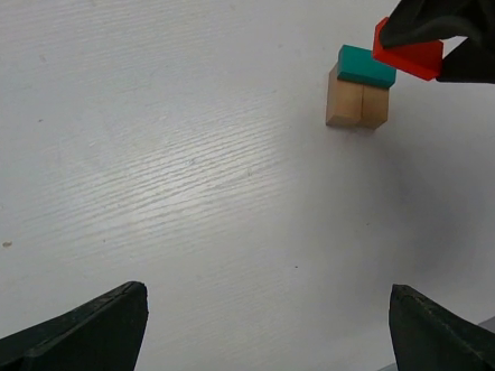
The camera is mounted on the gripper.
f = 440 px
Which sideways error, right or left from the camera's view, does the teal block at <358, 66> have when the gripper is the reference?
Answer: Right.
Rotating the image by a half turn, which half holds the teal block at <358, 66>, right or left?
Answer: Left.
